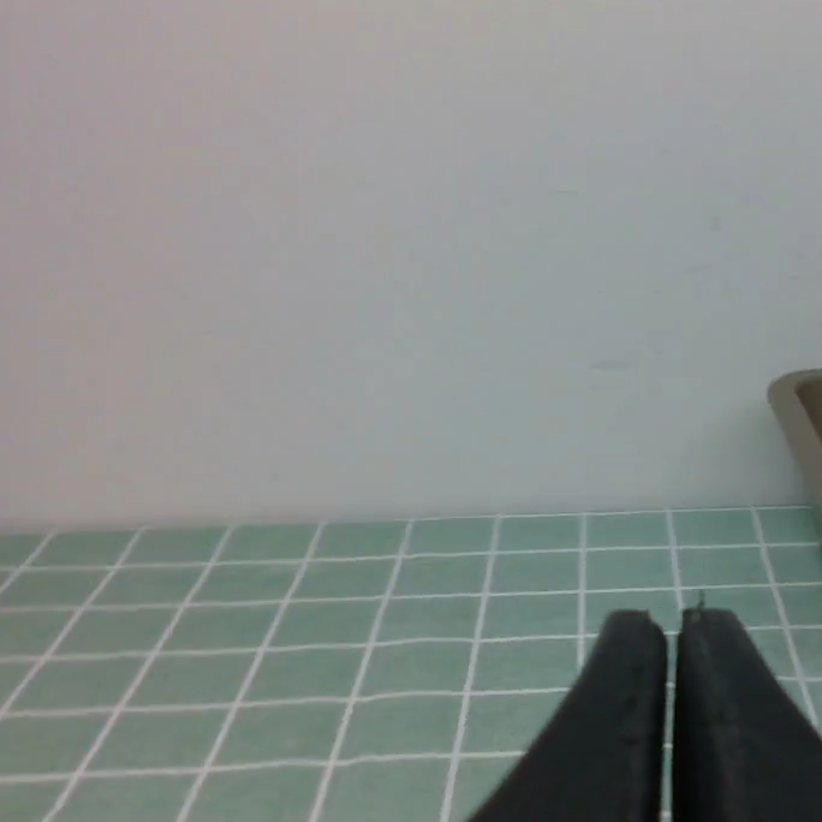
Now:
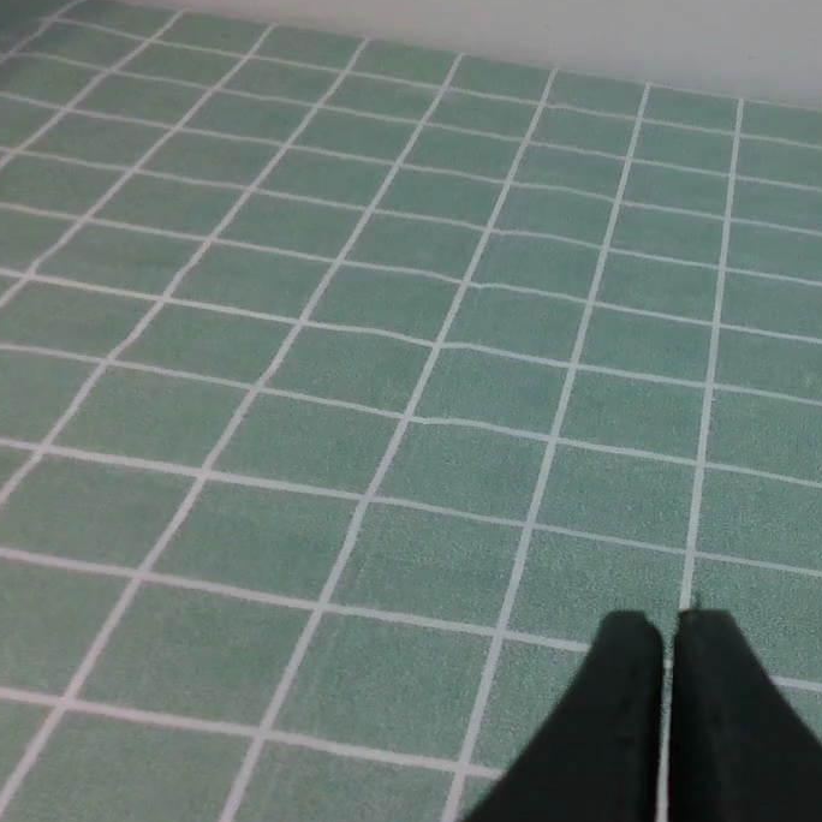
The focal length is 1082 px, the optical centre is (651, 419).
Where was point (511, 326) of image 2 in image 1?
[385, 792]
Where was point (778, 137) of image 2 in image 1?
[619, 544]
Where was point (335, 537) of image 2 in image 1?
out of view
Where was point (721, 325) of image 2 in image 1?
hidden
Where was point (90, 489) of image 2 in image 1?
out of view
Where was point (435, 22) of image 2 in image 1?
[294, 499]
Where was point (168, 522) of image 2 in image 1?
out of view
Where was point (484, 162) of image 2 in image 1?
[349, 626]
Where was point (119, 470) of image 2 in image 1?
out of view
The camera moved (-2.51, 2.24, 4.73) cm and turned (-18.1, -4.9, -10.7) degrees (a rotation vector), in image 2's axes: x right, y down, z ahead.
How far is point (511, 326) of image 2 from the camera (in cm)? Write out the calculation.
Match in image 1: (385, 792)
Lens distortion: small
Without the rotation = (385, 792) rotated by (18.1, 4.9, 10.7) degrees = (463, 392)
Shift in y = 392 - 326 = 66 px
Pixels from centre = 392 - 419 = -27 px
Depth = (focal length * move down - pixels from centre * move ahead) / shift = (1082 * 2.24 - (-27) * 4.73) / 66 = (2423.68 - (-127.71)) / 66 = 2551.39 / 66 = 38.7 cm
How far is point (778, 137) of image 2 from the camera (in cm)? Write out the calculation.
Match in image 1: (619, 544)
Lens distortion: small
Without the rotation = (619, 544) rotated by (18.1, 4.9, 10.7) degrees = (721, 201)
Shift in y = 201 - 137 = 64 px
Pixels from centre = 201 - 419 = -218 px
Depth = (focal length * move down - pixels from centre * move ahead) / shift = (1082 * 2.24 - (-218) * 4.73) / 64 = (2423.68 - (-1031.14)) / 64 = 3454.82 / 64 = 54.0 cm
